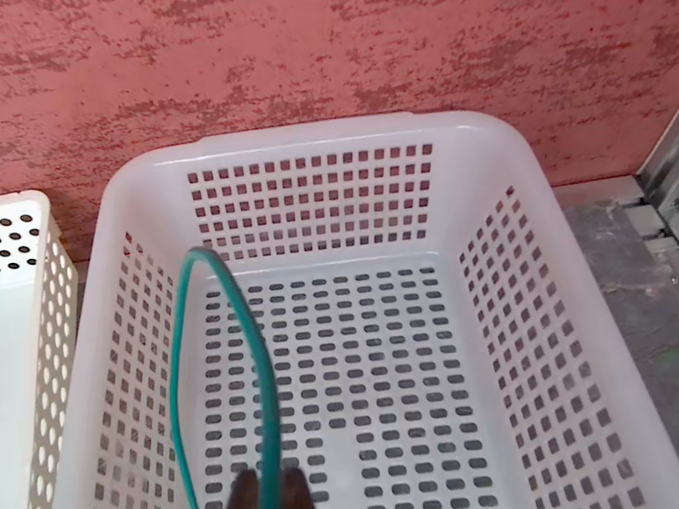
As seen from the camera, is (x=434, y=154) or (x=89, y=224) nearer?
(x=434, y=154)

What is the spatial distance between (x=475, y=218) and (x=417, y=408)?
121 millimetres

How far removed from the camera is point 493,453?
1.166 ft

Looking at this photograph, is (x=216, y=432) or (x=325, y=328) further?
(x=325, y=328)

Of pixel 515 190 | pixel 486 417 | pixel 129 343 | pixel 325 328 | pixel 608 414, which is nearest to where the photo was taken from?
pixel 608 414

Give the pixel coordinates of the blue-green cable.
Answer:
[177, 395]

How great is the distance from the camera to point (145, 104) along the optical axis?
0.32 metres

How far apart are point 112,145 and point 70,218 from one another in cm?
8.5

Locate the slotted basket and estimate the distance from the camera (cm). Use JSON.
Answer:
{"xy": [582, 395], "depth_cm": 29.6}

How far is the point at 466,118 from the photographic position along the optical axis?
1.177 ft

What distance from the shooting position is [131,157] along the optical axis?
0.36m

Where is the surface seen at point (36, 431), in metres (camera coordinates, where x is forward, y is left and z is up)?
(0.293, 0.169, -0.091)

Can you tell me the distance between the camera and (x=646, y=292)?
41.6 cm

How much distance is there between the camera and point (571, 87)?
0.40 meters

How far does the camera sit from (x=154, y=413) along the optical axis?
318 millimetres

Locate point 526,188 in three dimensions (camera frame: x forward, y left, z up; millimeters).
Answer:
(333, -104, 37)

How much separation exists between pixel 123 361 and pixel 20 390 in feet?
0.43

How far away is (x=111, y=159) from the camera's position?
35.4 cm

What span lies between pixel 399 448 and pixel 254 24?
25.1cm
